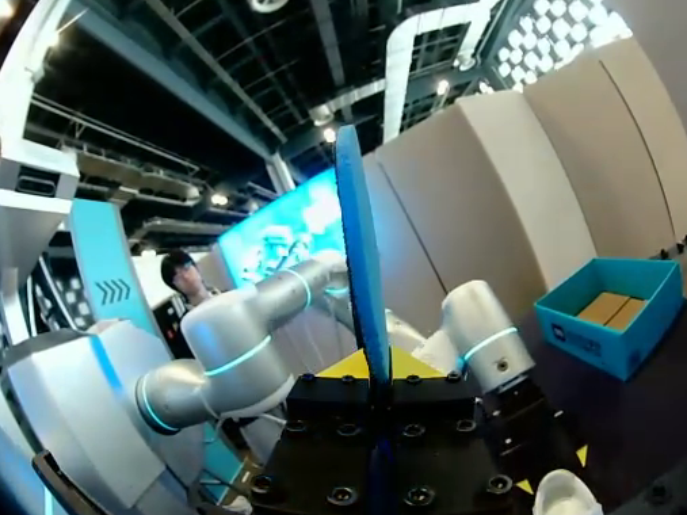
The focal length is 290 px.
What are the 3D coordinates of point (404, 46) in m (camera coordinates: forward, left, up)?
(4.502, -1.085, 4.234)

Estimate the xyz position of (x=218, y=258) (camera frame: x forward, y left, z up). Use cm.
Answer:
(226.5, 106.2, -1.6)

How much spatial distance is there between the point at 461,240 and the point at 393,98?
5841 mm

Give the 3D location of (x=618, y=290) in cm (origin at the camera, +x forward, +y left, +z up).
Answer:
(57.8, -85.1, -12.3)

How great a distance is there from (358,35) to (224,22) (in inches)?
108.59

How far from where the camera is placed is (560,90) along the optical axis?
1.410 meters

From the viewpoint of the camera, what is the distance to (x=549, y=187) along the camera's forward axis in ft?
5.243

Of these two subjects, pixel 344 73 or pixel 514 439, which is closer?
pixel 514 439

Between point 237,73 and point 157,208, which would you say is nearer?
point 237,73

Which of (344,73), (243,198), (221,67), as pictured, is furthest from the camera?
(243,198)

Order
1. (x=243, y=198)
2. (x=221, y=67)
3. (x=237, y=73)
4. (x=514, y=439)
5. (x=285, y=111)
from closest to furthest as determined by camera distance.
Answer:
1. (x=514, y=439)
2. (x=221, y=67)
3. (x=237, y=73)
4. (x=285, y=111)
5. (x=243, y=198)

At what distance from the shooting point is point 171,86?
3.821 meters

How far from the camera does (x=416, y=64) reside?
5.766 meters

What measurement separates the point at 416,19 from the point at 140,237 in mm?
7778

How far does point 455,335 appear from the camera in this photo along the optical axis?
41.6 centimetres

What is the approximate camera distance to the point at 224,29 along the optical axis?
370.5cm

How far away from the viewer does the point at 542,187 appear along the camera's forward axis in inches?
62.32

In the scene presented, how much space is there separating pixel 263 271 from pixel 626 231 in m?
2.838

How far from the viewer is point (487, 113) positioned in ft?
5.053

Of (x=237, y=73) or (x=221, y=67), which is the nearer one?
(x=221, y=67)

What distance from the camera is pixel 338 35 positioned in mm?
4462

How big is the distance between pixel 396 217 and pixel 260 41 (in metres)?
5.057

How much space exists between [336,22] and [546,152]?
4792 mm
